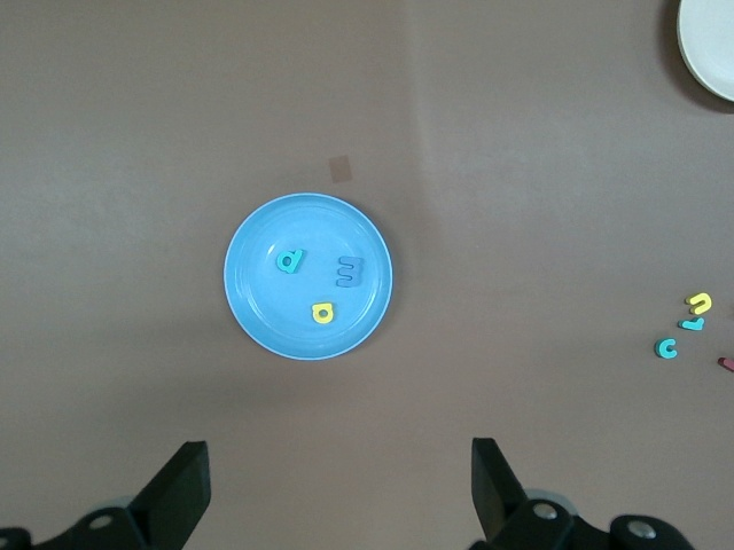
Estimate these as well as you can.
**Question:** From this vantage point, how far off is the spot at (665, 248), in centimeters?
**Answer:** around 54.6 cm

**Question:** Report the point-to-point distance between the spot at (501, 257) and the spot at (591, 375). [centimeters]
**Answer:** around 19.2 cm

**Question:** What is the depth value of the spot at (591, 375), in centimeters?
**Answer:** around 56.1 cm

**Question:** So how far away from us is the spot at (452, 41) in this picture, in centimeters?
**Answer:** around 52.0 cm

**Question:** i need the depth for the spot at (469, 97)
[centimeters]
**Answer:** around 52.6 cm

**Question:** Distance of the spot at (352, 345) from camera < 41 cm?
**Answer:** nope

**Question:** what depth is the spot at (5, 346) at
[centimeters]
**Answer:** around 55.4 cm

